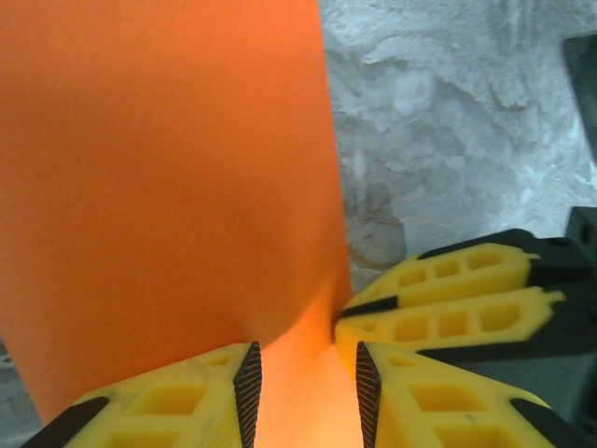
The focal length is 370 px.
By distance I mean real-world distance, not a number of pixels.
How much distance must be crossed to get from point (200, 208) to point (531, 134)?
192mm

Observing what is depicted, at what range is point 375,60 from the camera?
118 millimetres

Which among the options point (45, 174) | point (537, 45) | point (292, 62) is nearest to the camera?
point (45, 174)

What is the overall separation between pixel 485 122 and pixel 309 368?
0.133m

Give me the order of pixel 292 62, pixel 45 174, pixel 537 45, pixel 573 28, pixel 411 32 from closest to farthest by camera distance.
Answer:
pixel 45 174
pixel 292 62
pixel 411 32
pixel 537 45
pixel 573 28

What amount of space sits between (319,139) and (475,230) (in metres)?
0.111

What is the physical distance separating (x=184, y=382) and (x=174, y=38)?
2.67 inches

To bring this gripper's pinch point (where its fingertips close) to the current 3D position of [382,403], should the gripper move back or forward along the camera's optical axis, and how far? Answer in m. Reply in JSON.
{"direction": "back", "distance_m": 0.028}

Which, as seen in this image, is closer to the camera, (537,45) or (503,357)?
(503,357)

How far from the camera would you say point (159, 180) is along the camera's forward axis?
0.076 metres

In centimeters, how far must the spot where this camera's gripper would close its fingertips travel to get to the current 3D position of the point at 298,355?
2.3

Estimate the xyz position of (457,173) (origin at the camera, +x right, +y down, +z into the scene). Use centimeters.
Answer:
(6.7, -2.2, 15.9)

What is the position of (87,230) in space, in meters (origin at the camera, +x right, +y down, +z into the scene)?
(-0.041, 0.001, 0.069)

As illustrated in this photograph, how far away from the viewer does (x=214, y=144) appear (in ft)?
0.272

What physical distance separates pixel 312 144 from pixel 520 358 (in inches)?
2.90

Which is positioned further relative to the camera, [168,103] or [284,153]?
[284,153]

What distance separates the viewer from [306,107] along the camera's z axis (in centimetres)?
10.1

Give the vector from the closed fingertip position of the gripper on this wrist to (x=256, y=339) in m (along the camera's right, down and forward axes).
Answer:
(-0.014, -0.003, 0.010)

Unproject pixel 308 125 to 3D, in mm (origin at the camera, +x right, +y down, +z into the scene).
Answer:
(1, -28, 102)

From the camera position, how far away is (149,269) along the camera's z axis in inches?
3.09

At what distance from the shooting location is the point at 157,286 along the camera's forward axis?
0.080 metres

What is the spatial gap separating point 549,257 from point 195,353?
103mm

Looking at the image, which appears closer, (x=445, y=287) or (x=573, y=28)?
(x=445, y=287)

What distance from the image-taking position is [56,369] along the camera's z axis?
0.234 feet

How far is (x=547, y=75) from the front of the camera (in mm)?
196

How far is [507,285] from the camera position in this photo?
108 millimetres

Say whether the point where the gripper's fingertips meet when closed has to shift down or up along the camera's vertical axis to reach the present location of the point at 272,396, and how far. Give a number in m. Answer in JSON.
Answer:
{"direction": "down", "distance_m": 0.018}
